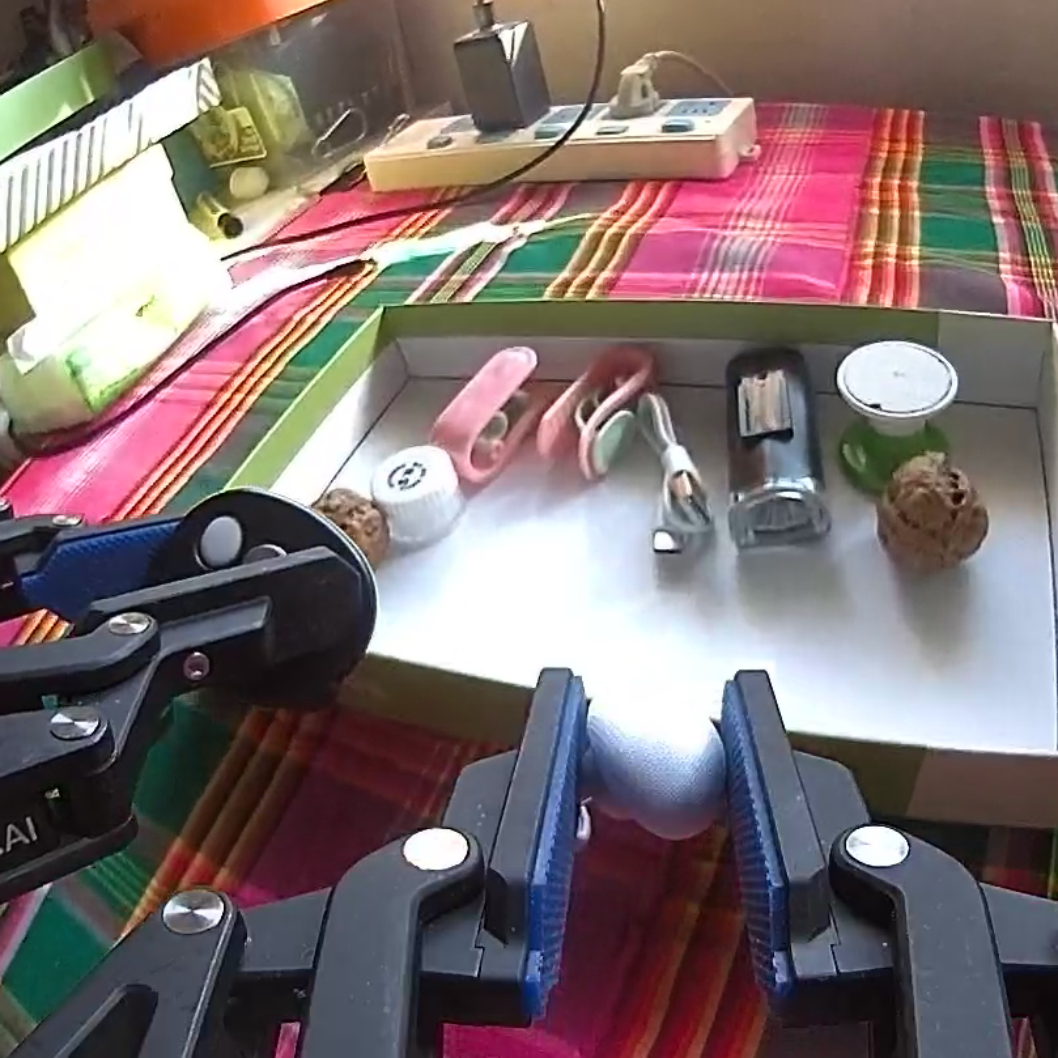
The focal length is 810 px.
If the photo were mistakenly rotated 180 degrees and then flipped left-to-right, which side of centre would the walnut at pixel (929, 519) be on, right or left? right
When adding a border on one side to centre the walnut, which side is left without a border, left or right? left
